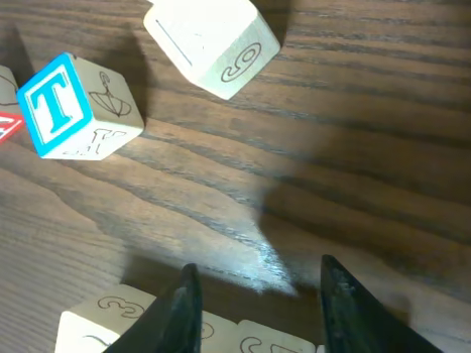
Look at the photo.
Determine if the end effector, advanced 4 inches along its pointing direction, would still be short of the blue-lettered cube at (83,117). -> no
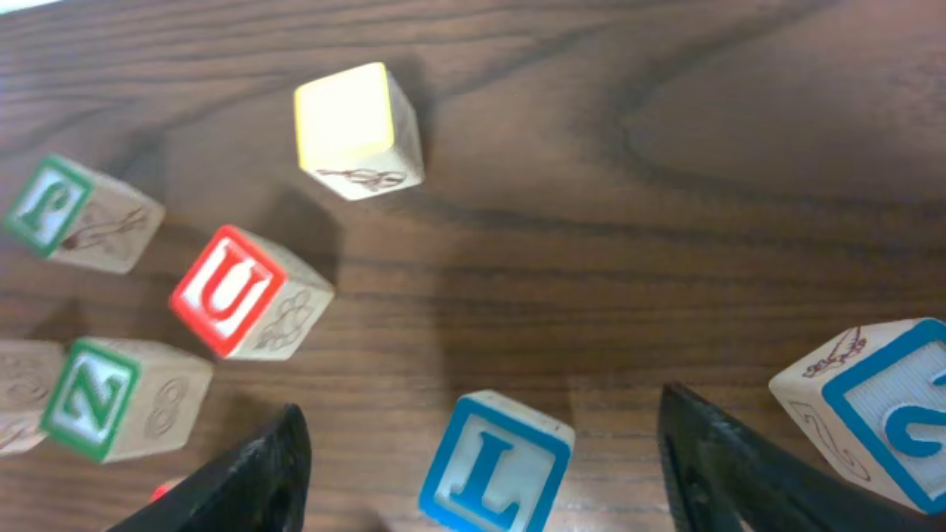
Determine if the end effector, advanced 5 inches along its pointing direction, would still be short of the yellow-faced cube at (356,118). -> no
